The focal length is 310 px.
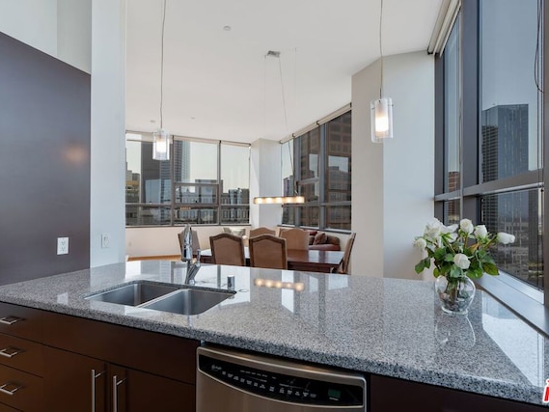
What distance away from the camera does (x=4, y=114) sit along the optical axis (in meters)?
1.68

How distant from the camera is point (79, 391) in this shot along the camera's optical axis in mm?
1298

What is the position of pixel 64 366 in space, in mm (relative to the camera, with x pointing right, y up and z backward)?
(-890, -679, -1335)

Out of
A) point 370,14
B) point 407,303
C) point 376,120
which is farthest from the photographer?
point 370,14

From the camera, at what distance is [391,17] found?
3.08 m

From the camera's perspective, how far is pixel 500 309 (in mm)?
1325

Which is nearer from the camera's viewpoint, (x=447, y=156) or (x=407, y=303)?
(x=407, y=303)

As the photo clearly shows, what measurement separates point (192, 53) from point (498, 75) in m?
3.19

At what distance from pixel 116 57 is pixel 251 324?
7.19 feet

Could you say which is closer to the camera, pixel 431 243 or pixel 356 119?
pixel 431 243

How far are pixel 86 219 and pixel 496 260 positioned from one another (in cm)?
289

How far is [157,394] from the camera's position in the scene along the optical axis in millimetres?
1157

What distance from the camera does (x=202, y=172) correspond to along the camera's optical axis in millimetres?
8520

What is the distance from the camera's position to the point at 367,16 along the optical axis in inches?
121

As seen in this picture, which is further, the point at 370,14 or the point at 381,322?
the point at 370,14

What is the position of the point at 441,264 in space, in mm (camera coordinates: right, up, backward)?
(660, -233, -1214)

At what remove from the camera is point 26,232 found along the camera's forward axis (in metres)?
1.79

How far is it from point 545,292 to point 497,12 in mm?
2157

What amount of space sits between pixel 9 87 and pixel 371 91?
3.67 m

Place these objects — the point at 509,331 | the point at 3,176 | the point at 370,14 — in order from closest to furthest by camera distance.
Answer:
the point at 509,331 < the point at 3,176 < the point at 370,14

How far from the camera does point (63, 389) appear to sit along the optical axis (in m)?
1.33

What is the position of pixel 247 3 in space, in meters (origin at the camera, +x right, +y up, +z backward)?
(-0.25, 1.88, -2.89)

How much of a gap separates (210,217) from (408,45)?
638cm
